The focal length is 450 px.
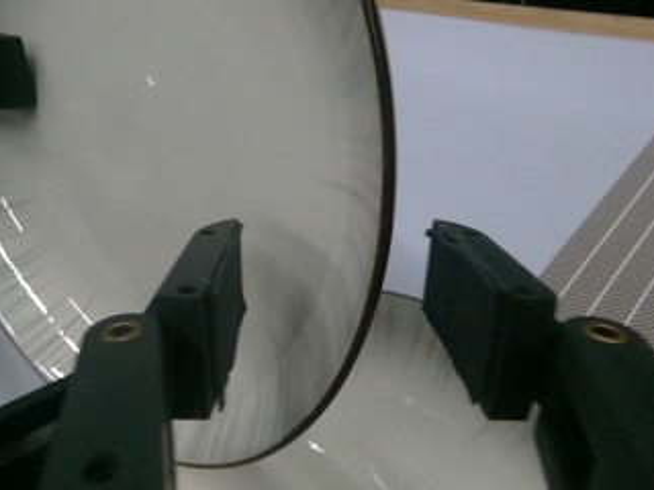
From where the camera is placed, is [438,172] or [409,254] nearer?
[409,254]

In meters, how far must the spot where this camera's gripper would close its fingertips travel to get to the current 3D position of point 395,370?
0.08

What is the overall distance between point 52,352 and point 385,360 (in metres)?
0.13

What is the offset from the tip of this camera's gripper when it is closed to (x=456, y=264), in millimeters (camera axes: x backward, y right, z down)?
(25, 23, -3)

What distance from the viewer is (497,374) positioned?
76 millimetres

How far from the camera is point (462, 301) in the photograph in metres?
0.09

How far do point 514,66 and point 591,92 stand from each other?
63mm

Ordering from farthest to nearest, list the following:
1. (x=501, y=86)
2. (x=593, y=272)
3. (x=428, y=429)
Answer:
(x=501, y=86) > (x=593, y=272) > (x=428, y=429)

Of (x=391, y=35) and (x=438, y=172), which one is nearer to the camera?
(x=438, y=172)

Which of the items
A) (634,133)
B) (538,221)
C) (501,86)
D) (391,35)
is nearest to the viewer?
(538,221)

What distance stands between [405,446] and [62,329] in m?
0.14

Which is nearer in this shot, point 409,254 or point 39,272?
point 39,272

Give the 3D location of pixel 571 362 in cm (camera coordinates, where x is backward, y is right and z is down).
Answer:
(-6.7, 3.6, 1.7)

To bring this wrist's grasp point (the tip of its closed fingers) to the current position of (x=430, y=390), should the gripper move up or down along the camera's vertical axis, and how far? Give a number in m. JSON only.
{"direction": "down", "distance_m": 0.048}

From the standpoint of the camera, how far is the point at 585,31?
0.37m

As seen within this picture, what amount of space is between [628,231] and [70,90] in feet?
0.81

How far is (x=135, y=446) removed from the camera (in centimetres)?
4.7

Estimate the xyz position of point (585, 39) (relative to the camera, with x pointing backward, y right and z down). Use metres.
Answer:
(-0.360, 0.202, -0.162)

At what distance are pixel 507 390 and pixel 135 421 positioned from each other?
0.06 m

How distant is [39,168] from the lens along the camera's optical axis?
167 mm

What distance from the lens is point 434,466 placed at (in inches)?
6.08

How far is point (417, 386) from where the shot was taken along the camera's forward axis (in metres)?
0.17

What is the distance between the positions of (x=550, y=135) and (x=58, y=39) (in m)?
0.27

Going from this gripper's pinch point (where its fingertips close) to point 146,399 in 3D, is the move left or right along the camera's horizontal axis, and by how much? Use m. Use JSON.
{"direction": "left", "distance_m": 0.024}

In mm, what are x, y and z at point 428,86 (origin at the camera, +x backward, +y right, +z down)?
(-343, 77, -121)

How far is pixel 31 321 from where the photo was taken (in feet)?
0.55

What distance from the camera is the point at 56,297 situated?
0.555 feet
